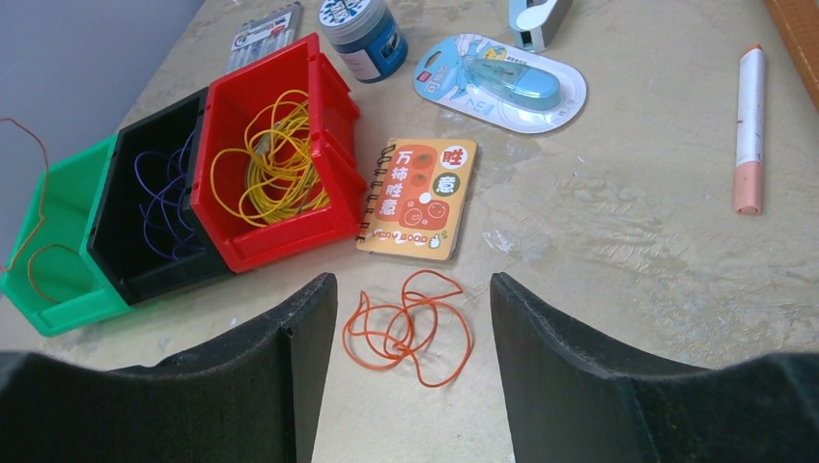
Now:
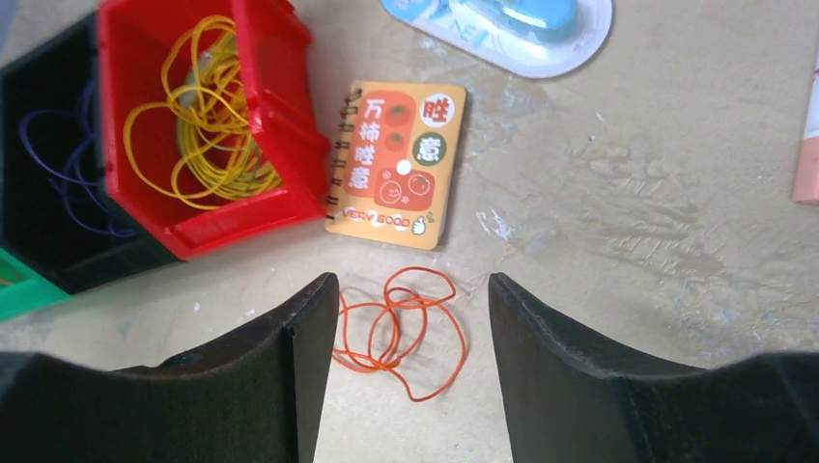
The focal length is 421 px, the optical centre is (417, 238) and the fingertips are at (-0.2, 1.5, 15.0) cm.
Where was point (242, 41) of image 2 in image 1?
[312, 99]
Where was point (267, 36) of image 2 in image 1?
[327, 105]
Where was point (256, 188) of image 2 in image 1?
[303, 214]
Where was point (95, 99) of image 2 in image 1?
[192, 146]
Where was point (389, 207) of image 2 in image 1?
[411, 228]
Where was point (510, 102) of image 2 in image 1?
[511, 152]
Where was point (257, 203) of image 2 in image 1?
[304, 218]
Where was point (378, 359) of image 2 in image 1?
[392, 357]
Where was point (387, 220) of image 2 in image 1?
[409, 238]
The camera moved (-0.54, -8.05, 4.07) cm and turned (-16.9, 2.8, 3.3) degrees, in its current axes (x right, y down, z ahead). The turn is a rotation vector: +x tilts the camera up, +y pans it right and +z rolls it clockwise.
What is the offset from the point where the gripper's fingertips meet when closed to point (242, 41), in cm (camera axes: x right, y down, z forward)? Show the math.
In image 1: (312, 99)
Lens distortion: small
Without the rotation = (312, 99) rotated by (16.9, -2.8, -3.3) degrees = (258, -54)
Parallax in y = -54 - 41 = -95 px
Pixels from centre = -54 - 238 = -292 px
Depth = (focal length * move down - pixels from centre * move ahead) / parallax = (421 * (-8.05) - (-292) * 4.07) / (-95) = (-3389.05 - (-1188.44)) / (-95) = -2200.61 / (-95) = 23.2 cm
Right of the camera: about -9.7 cm
Down from the camera: about -11.0 cm
Offset = (right, down, depth) - fingertips = (-9.7, -11.0, 23.2) - (-0.2, 1.5, 15.0) = (-9.5, -12.5, 8.2) cm
Is that point where the fingertips would close? no
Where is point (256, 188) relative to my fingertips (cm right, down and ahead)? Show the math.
In image 1: (303, 214)
Lens distortion: small
Without the rotation = (303, 214) rotated by (16.9, -2.8, -3.3) degrees = (268, 90)
Parallax in y = 90 - 188 = -98 px
Pixels from centre = 90 - 238 = -148 px
Depth = (focal length * move down - pixels from centre * move ahead) / parallax = (421 * (-8.05) - (-148) * 4.07) / (-98) = (-3389.05 - (-602.36)) / (-98) = -2786.69 / (-98) = 28.4 cm
Right of the camera = (x - centre x) * depth / focal length = (256 - 417) * 28.4 / 421 = -10.9 cm
Down from the camera = (y - centre y) * depth / focal length = (188 - 238) * 28.4 / 421 = -3.4 cm
Offset = (right, down, depth) - fingertips = (-10.9, -3.4, 28.4) - (-0.2, 1.5, 15.0) = (-10.7, -4.9, 13.4) cm
Is that point where the fingertips would close? no
